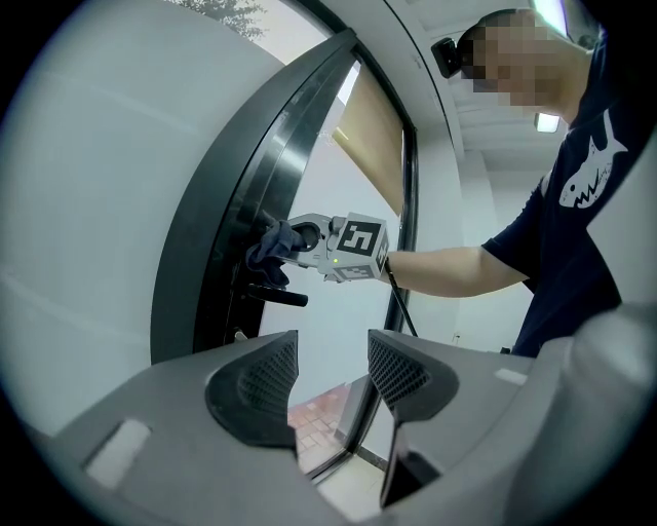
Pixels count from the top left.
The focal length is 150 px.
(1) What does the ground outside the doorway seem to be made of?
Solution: It looks like reddish brick or paving tiles.
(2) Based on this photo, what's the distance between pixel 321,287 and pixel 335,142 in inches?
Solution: 17.7 inches.
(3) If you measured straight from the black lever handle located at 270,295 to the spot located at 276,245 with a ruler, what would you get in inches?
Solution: 3.5 inches.
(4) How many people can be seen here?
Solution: Just one
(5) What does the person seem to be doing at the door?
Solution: Wiping the door or its handle
